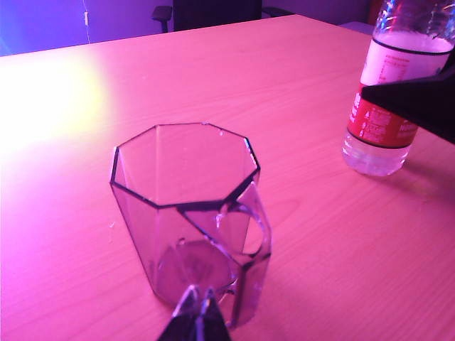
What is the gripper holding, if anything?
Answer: nothing
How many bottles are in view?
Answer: one
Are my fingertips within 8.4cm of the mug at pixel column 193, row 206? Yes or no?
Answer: yes
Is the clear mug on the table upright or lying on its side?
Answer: upright
